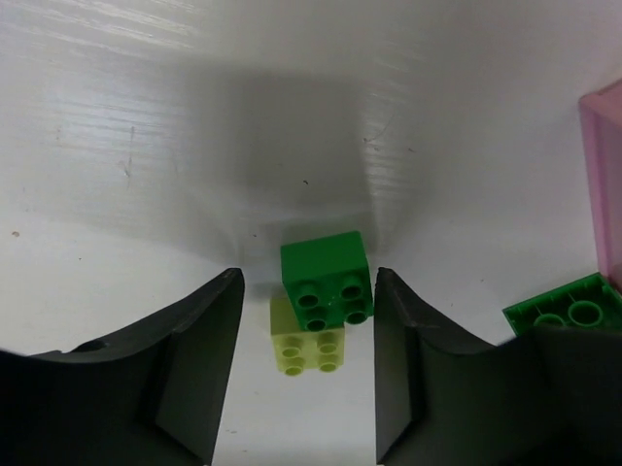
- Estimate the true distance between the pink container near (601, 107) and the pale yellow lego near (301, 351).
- Roughly 13.8 cm.
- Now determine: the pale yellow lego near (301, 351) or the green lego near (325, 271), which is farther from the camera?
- The pale yellow lego.
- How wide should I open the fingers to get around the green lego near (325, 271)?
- Roughly 2.9 cm.
